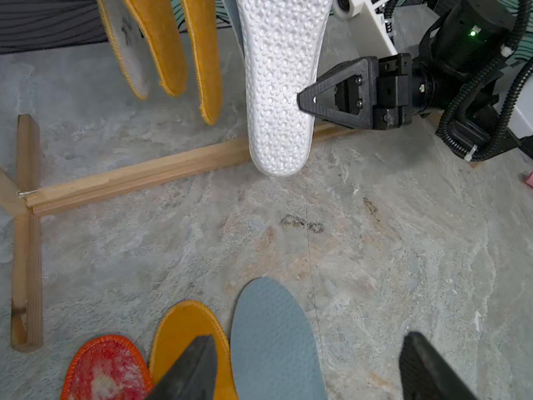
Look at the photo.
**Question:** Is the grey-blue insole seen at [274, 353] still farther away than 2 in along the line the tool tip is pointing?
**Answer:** Yes.

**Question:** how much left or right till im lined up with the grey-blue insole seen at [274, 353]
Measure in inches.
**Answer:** It's 1.2 in to the left.

